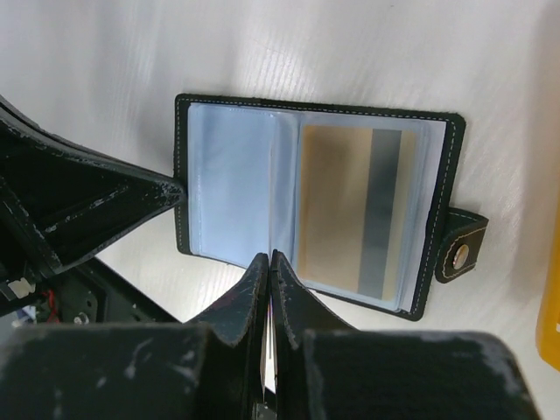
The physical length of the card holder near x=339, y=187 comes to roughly 16 cm.
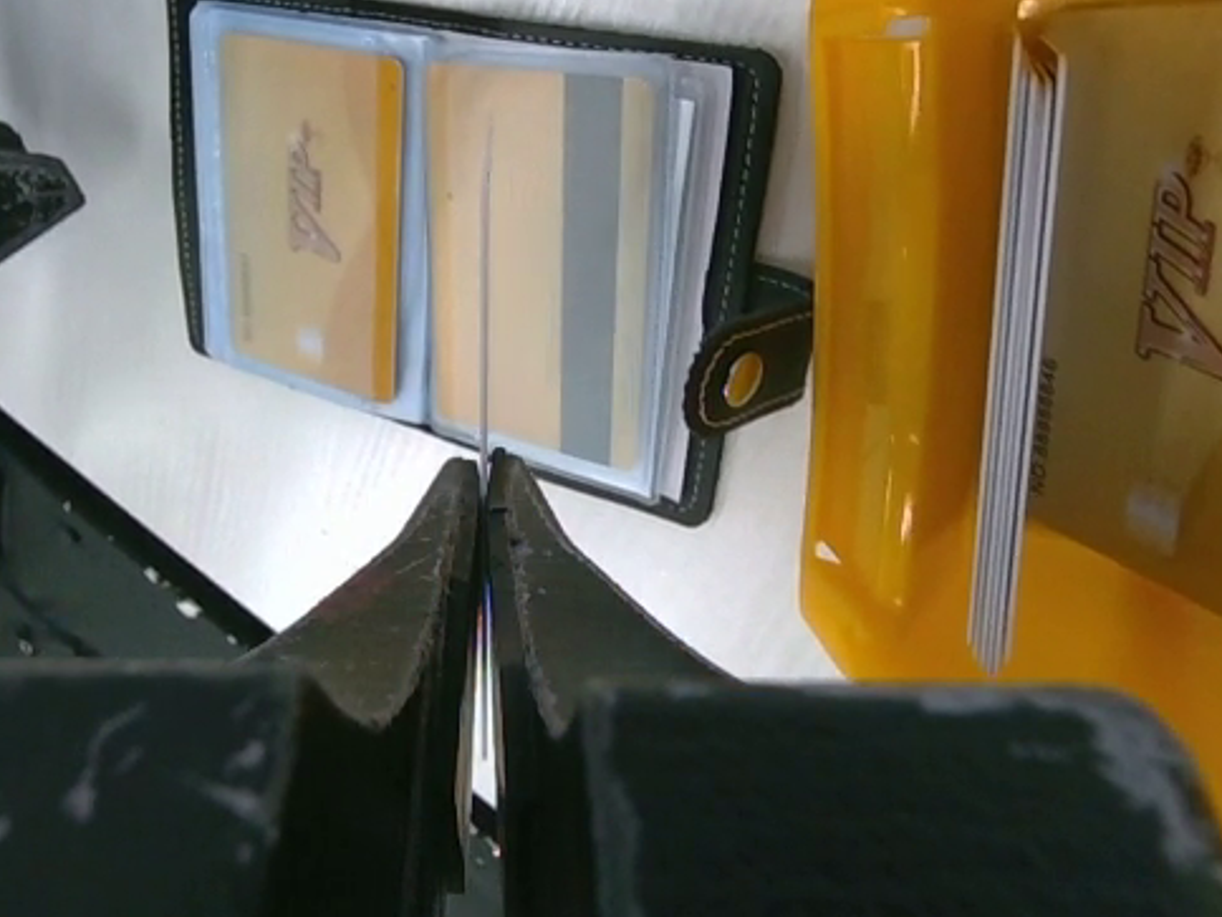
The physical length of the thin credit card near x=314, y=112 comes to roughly 8 cm.
